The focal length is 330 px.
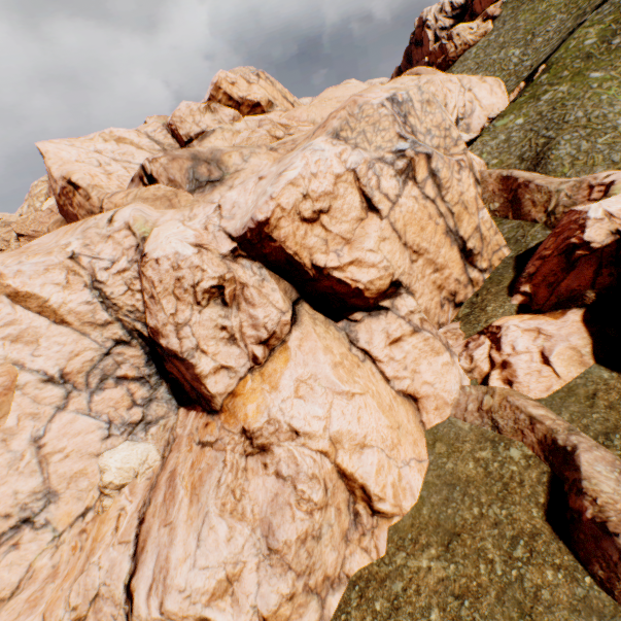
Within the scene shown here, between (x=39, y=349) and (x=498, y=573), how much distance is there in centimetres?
2674

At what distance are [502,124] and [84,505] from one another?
2013 inches

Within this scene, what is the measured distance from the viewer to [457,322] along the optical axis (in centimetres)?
2377

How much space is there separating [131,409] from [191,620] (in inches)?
522

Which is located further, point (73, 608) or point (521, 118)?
point (521, 118)

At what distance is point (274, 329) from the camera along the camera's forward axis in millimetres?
18704

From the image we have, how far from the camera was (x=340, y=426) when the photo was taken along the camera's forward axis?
16.3 metres

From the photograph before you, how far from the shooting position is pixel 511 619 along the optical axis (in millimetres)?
11085

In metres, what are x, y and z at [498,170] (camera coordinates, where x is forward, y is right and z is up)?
(31.41, 17.64, 13.10)

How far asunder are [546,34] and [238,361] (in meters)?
70.1

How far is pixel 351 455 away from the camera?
52.5ft

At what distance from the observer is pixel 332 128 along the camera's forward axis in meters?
21.8

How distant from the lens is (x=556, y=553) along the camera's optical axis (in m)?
11.9

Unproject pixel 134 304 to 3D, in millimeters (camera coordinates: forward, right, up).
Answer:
(21986, -11838, 403)

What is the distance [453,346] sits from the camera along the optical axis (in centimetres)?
2187

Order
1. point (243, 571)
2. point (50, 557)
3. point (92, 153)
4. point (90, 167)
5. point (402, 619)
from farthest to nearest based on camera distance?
point (92, 153)
point (90, 167)
point (50, 557)
point (243, 571)
point (402, 619)

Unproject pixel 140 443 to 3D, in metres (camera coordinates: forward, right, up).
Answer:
(21.29, -11.16, -8.73)

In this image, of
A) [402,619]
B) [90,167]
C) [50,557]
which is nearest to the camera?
[402,619]

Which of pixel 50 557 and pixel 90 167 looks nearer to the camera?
pixel 50 557

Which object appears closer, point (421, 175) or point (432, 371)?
point (432, 371)

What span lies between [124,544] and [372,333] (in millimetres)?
17438

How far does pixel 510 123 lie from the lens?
36467 mm

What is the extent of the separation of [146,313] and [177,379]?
5.24 meters
